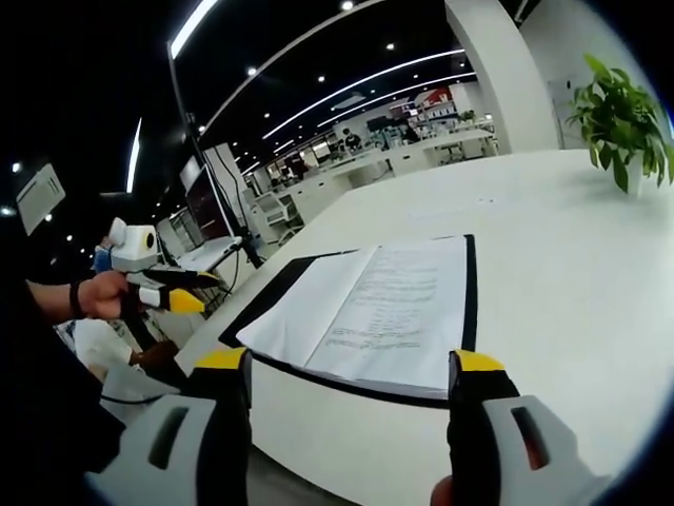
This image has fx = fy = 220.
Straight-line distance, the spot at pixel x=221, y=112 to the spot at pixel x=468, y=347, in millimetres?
4262 millimetres

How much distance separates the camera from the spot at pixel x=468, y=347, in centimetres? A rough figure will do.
20 centimetres

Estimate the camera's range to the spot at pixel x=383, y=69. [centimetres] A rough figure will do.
345 centimetres

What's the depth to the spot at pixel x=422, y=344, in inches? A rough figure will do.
9 inches

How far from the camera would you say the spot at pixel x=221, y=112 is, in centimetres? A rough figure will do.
275 centimetres

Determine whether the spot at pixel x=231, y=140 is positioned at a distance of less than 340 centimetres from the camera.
no

